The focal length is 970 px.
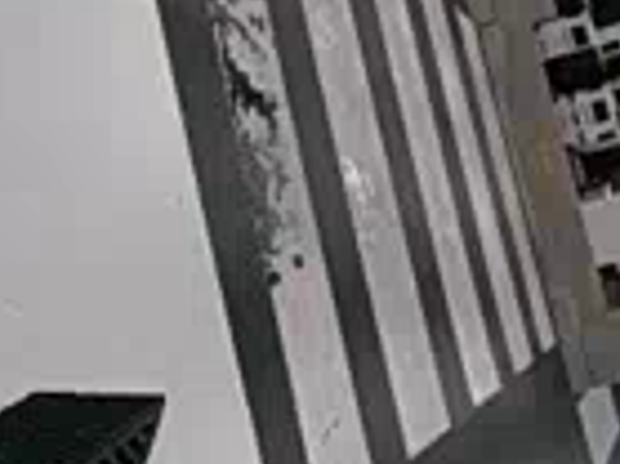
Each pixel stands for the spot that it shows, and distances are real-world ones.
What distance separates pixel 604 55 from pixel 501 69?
280.1 cm

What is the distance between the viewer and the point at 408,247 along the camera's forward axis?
147.42 inches

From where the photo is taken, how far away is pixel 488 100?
20.493ft

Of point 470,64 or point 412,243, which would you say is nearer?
point 412,243

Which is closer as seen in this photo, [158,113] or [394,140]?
[158,113]

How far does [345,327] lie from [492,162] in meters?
3.088

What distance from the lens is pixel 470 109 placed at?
5.643 metres

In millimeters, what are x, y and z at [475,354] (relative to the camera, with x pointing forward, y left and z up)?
(4299, -736, -545)

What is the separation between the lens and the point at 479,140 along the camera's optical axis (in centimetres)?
559.6

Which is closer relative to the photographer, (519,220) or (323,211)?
(323,211)

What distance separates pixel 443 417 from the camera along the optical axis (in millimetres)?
3650

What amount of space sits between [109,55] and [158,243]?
12.1cm

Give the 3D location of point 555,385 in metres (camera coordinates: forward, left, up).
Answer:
(5.882, -1.506, -0.952)

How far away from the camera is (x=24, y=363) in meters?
0.497

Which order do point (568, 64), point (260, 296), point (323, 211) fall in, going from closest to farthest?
1. point (260, 296)
2. point (323, 211)
3. point (568, 64)

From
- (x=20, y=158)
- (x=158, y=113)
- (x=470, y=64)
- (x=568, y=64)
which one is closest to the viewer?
(x=20, y=158)

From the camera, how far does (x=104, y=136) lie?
60.3 cm

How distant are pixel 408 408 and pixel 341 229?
25.85 inches

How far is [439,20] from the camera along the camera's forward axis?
5.466 m

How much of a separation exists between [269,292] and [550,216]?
4.893m

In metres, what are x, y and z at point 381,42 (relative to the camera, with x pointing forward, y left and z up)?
(4.156, -0.309, 0.817)

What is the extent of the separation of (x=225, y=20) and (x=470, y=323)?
2167mm

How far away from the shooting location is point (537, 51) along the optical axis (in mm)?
8267
